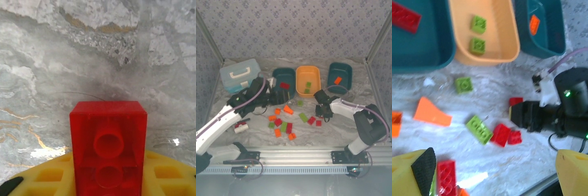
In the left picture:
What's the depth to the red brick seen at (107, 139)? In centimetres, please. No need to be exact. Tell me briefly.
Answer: The red brick seen at (107, 139) sits 7 centimeters from the camera.
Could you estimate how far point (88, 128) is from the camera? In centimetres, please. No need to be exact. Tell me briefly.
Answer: From where the picture was taken, point (88, 128) is about 7 centimeters away.
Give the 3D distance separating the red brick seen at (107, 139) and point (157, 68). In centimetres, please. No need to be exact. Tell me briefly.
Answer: Between the red brick seen at (107, 139) and point (157, 68), the distance is 4 centimeters.
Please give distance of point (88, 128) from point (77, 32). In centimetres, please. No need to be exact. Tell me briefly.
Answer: Measured in 3D, the distance from point (88, 128) to point (77, 32) is 5 centimeters.
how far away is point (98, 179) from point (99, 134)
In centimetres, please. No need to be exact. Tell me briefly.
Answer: The vector from point (99, 134) to point (98, 179) has a length of 2 centimeters.
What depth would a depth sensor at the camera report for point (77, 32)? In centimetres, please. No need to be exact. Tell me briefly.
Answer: Point (77, 32) lies at roughly 8 centimeters from the camera.
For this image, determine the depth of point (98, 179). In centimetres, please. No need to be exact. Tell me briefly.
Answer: The camera is separated from point (98, 179) by 7 centimeters.
